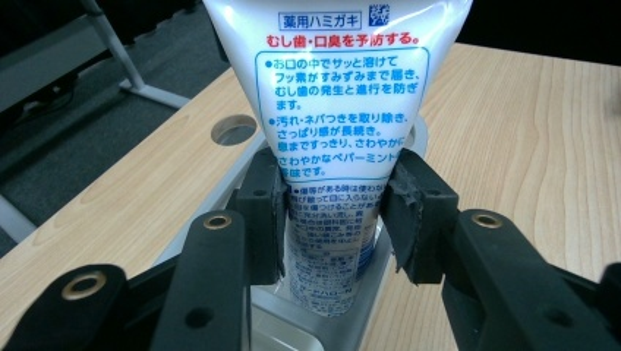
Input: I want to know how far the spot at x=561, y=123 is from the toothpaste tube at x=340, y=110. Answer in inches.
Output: 12.4 inches
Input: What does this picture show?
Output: A black two-fingered gripper holds a white tube with Japanese writing above a grey container on a wooden table.
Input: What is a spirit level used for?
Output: It is used to check whether a surface is perfectly horizontal or vertical.
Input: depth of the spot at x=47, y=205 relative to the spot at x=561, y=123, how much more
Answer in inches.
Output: 31.7 inches
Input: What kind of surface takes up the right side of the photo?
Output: A light wood-grain tabletop
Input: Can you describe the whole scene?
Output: A white toothpaste tube with blue and red Japanese text is held between the dark jaws of a gripper. Beneath it is a grey container on a light wooden table that has a round hole in it. Dark flooring and pale metal legs can be seen at the upper left.
